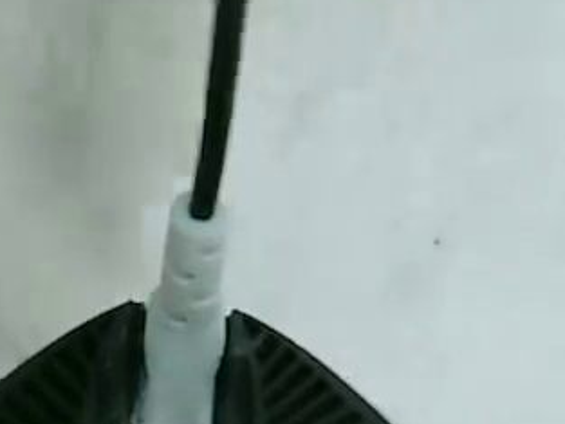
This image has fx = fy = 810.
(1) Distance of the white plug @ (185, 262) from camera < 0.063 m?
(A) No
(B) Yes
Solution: A
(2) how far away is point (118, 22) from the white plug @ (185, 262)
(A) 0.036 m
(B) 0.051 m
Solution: A
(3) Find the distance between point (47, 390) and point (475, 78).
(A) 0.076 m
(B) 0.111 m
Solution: A
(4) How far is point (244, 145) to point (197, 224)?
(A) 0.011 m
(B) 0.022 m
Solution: B
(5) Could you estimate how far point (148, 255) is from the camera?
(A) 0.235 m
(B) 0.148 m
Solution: B
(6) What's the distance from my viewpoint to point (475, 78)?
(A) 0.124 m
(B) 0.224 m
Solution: A
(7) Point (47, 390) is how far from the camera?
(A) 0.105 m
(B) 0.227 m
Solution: A
